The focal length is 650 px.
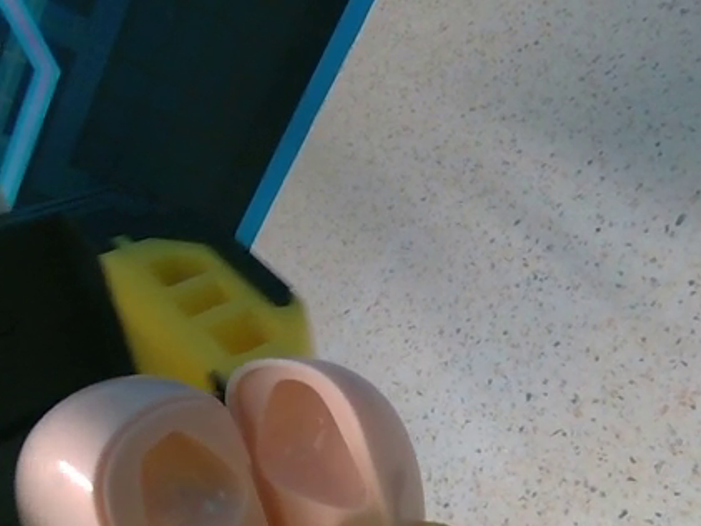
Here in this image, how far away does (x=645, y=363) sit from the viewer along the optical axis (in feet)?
0.857

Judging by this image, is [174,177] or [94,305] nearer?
[94,305]

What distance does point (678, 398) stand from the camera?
24.4 cm

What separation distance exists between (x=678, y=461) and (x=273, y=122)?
539mm

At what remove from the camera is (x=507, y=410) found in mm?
315

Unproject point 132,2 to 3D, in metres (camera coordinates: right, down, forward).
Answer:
(-0.188, -0.224, 0.596)

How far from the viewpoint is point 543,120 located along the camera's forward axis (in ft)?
1.181

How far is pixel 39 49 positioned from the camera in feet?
1.927

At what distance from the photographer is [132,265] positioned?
0.139 metres

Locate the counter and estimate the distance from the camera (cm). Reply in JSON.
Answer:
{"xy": [656, 163], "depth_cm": 28.9}

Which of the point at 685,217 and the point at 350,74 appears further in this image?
the point at 350,74

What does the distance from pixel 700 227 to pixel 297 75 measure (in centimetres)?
48.7

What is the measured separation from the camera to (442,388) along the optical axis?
35.9 centimetres

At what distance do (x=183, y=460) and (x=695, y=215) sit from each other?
9.70 inches

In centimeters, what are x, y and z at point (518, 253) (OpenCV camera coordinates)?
(8.9, -0.5, 34.3)

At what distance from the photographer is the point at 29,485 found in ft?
0.292

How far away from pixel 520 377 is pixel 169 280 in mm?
219

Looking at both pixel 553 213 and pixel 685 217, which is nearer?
pixel 685 217

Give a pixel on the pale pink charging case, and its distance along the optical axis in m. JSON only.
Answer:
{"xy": [215, 488], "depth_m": 0.090}
